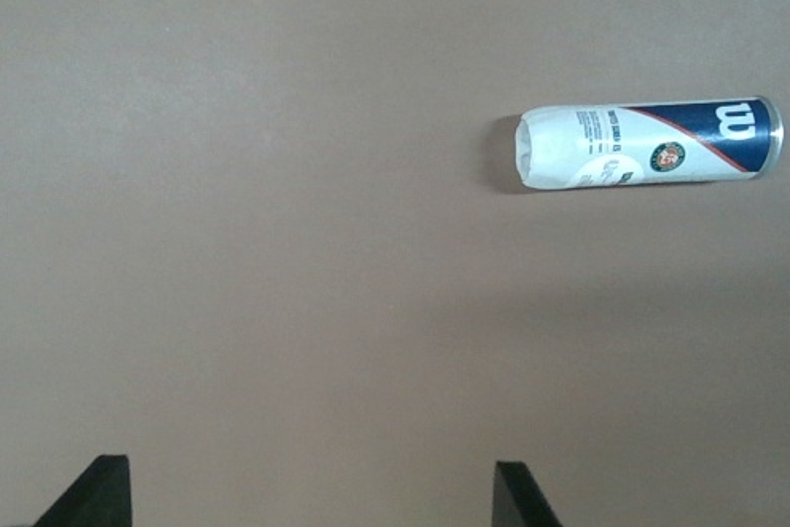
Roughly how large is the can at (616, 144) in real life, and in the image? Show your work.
Actual size ≈ 22.6 cm
Endpoints: (517, 149), (782, 137)
Size in pixels = √((782 − 517)² + (149 − 137)²) = 265 px
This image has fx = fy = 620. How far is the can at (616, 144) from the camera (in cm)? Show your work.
Distance from the camera = focal length × actual size ÷ size in pixels = 620 × 22.6 ÷ 265 = 52.9 cm
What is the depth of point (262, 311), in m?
0.639
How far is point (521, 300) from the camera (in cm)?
63.4
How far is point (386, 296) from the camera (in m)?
0.635
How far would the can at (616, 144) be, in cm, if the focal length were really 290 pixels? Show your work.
Distance from the camera = focal length × actual size ÷ size in pixels = 290 × 22.6 ÷ 265 = 24.7 cm
